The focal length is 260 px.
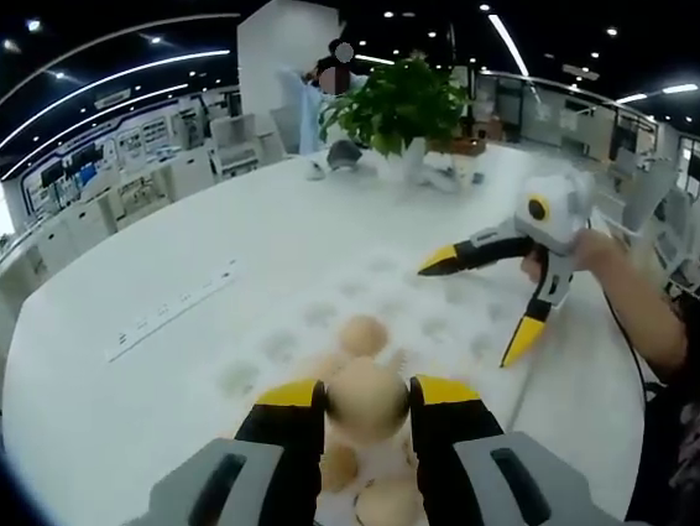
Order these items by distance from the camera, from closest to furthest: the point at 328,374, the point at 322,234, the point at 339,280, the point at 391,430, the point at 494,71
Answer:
1. the point at 391,430
2. the point at 328,374
3. the point at 339,280
4. the point at 322,234
5. the point at 494,71

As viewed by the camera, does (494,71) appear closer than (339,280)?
No

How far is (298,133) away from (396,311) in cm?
169.7

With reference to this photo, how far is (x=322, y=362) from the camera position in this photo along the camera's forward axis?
0.198m

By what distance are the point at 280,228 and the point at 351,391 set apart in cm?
42.9

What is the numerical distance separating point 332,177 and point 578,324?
71.2cm

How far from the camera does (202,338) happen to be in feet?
0.877

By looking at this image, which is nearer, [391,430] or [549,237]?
[391,430]

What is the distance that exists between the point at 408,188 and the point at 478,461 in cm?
64.4

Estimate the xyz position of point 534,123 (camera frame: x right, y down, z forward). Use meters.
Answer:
(4.056, -3.089, 4.098)

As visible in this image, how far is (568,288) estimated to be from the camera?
6.92 inches

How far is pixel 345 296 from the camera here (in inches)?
10.99

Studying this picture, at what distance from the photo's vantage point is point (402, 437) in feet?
0.483

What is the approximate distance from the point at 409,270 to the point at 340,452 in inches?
8.68

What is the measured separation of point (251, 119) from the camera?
2.376 metres

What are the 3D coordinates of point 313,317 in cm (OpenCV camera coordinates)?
(-3.7, 5.4, 25.6)

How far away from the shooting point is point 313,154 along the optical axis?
1127 mm

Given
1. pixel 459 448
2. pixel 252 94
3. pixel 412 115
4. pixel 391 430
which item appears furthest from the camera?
pixel 252 94

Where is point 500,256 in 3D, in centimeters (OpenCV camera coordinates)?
(17.2, -0.7, 26.6)

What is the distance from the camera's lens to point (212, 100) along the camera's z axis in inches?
156.69

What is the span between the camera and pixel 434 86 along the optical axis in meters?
0.487

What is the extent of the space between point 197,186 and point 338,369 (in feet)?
8.404

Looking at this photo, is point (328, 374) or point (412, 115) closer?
point (328, 374)
